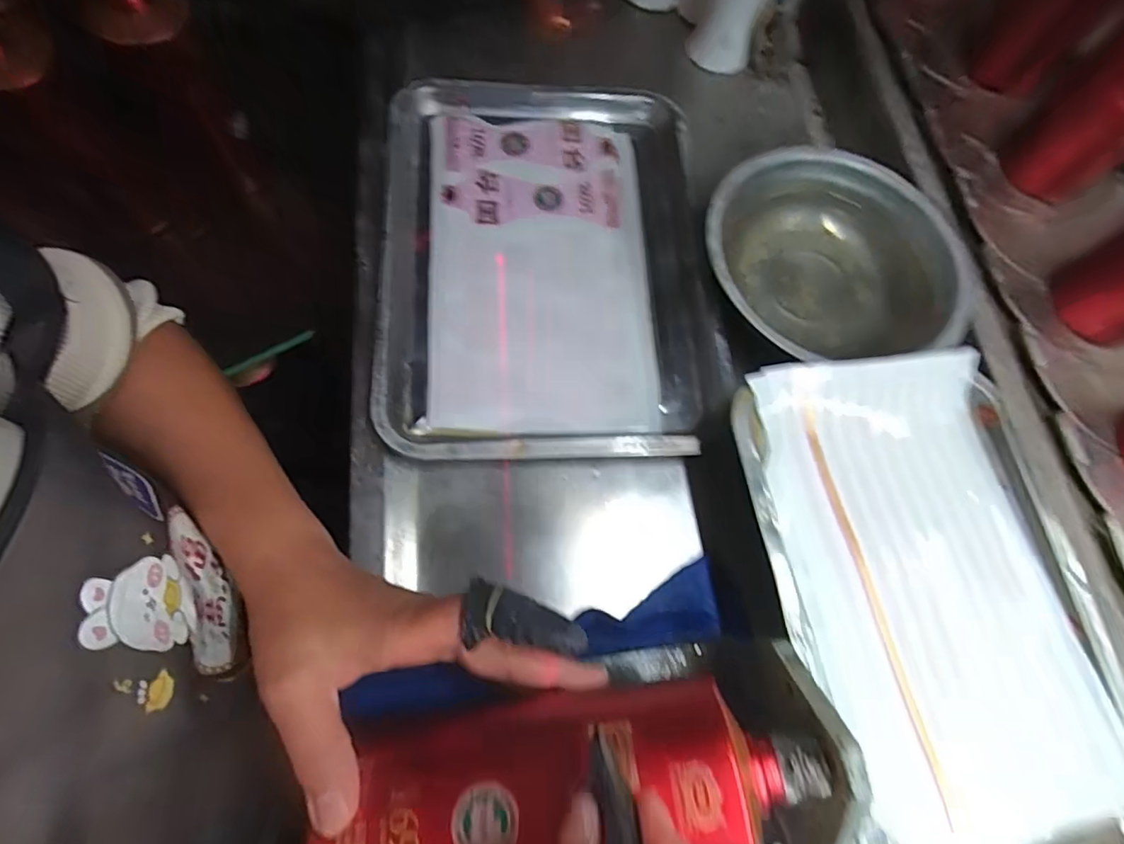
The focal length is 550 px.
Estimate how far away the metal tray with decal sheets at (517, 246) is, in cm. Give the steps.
Endpoints: (536, 86), (536, 460)
True size ~ 30.0 cm
Size in the image = 460 - 86 = 374 px
Depth = focal length * true size / size in the image = 550 * 30.0 / 374 = 44.1 cm
